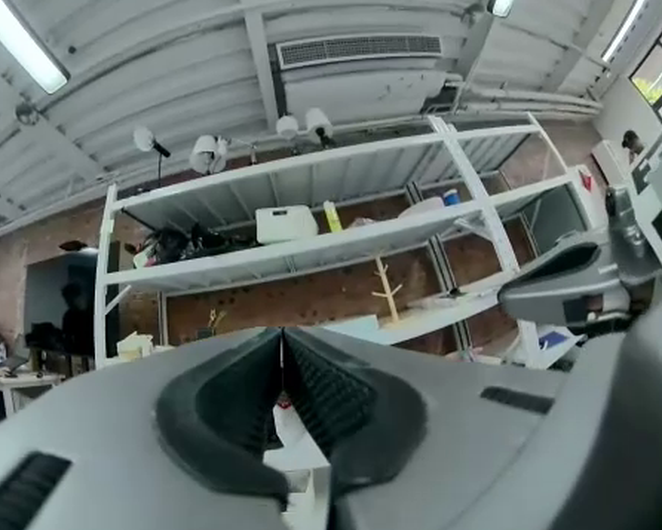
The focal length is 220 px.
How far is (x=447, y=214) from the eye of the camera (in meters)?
0.99

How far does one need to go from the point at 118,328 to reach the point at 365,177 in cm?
170.5

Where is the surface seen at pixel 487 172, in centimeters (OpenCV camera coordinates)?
(144.4, -74.6, 178.2)

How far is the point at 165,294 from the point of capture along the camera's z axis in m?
1.34

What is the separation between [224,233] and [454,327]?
171.3 cm

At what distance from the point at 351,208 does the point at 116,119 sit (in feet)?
6.99

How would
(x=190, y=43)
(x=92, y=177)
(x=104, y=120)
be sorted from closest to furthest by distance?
(x=190, y=43) < (x=104, y=120) < (x=92, y=177)

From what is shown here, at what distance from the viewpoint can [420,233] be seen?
49.89 inches

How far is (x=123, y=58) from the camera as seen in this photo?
0.67 m

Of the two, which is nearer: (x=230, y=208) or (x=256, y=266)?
(x=256, y=266)

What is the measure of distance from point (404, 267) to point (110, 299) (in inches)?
72.52

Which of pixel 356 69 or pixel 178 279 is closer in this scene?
pixel 178 279

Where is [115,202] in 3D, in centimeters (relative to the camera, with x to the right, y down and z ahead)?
(-116.6, -29.4, 83.6)

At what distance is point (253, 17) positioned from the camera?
72.2 cm

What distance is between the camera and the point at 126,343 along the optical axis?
0.76 m

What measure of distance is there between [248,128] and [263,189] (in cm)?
111.7

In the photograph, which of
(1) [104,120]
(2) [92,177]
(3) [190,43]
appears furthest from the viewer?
(2) [92,177]

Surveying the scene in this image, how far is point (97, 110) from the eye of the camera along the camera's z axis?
0.89 metres

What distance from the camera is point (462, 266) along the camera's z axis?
5.372ft

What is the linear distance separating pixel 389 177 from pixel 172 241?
1388mm

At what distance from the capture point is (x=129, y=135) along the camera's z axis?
4.198 feet

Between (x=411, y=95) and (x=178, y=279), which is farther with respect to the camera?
(x=411, y=95)

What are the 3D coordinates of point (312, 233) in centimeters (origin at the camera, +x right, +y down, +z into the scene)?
(-8.5, -14.5, 105.1)
